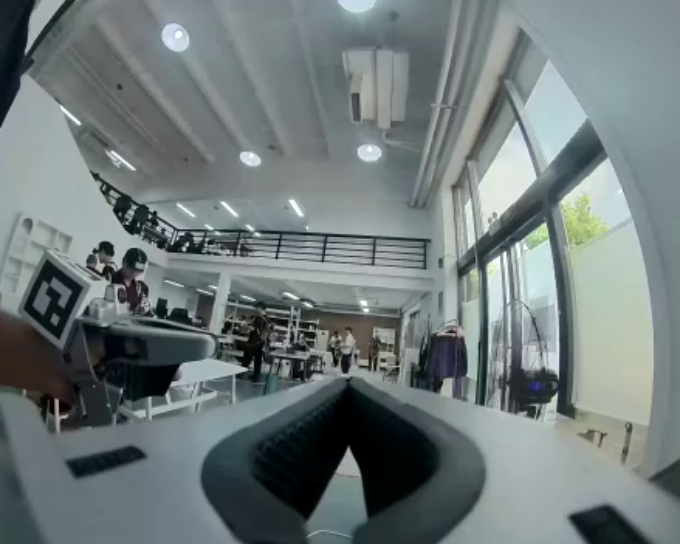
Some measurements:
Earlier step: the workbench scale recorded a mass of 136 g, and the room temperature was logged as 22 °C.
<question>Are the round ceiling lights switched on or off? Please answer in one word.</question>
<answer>On</answer>
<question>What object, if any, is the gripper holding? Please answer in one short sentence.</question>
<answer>The gripper is not holding any object.</answer>
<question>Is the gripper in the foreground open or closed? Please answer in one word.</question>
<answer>Closed</answer>
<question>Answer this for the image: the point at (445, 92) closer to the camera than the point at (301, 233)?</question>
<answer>Yes</answer>
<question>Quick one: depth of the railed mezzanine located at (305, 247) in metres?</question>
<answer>5.66</answer>
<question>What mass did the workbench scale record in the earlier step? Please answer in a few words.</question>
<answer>136 g</answer>
